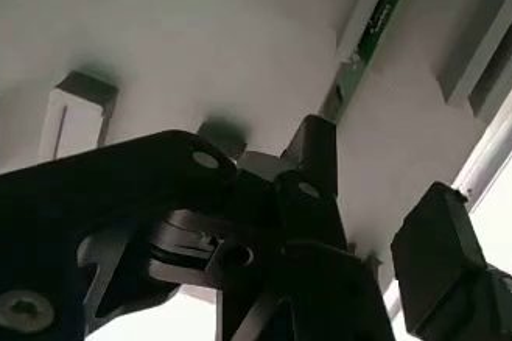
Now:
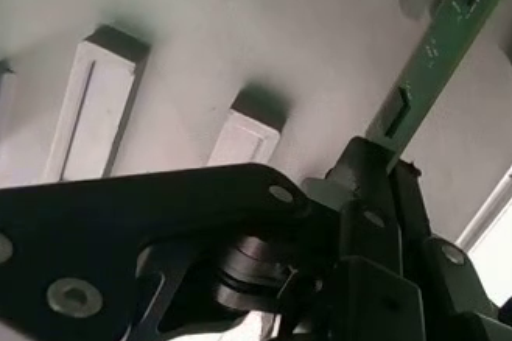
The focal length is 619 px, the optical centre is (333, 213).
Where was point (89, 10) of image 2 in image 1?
[59, 58]
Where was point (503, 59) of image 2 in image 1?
[435, 86]
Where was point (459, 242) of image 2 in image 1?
hidden
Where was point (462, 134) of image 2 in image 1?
[409, 154]
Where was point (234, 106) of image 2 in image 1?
hidden
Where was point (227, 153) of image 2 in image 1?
hidden
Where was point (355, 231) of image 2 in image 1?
moved
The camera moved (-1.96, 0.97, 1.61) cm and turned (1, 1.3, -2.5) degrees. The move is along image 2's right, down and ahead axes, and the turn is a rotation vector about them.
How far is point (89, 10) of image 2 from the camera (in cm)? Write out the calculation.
Same point in image 1: (59, 58)
Lens distortion: small
Corrected for the turn = (59, 58) rotated by (-1, -1.3, 2.5) degrees = (50, 56)
Disparity in y = 56 - 10 = 46 px
Pixels from centre = 56 - 213 = -157 px
Depth = (focal length * move down - pixels from centre * move ahead) / disparity = (619 * 0.97 - (-157) * 1.61) / 46 = (600.43 - (-252.77)) / 46 = 853.2 / 46 = 18.5 cm
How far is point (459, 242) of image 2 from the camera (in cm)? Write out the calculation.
Same point in image 1: hidden, so can't triangulate
Depth by eye: about 22.9 cm
